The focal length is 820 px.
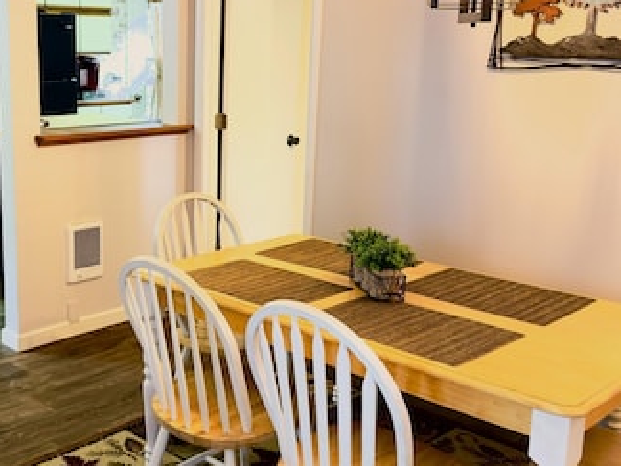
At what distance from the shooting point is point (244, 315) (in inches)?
96.8

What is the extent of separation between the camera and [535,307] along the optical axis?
8.44 ft

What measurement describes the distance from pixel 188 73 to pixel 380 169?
132 centimetres

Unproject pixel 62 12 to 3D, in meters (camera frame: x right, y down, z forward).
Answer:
(-2.22, -1.98, 7.06)

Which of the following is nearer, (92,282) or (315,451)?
(315,451)

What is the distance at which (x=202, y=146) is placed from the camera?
14.4 ft

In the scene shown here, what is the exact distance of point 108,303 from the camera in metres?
4.29

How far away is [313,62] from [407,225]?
858mm

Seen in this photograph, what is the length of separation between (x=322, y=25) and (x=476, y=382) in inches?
85.8

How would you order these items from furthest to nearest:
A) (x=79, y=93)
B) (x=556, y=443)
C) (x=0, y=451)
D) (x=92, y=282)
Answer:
1. (x=79, y=93)
2. (x=92, y=282)
3. (x=0, y=451)
4. (x=556, y=443)

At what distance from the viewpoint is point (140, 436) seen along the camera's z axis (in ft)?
10.2

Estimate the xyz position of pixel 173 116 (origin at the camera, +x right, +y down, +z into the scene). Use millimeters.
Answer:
(-746, -637, 4384)

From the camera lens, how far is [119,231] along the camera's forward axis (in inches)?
166

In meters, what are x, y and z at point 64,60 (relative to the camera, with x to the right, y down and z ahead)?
(-2.06, -1.45, 6.61)

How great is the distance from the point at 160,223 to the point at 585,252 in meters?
1.57

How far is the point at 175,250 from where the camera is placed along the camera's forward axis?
131 inches

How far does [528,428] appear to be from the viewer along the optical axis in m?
1.95

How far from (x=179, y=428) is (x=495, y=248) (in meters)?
1.63

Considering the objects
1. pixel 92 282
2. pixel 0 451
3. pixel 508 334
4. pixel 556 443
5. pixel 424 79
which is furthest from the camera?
pixel 92 282

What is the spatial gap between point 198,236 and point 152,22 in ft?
12.8

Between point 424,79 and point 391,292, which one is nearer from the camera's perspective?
point 391,292

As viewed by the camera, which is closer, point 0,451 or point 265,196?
point 0,451

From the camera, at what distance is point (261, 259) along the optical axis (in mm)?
2984
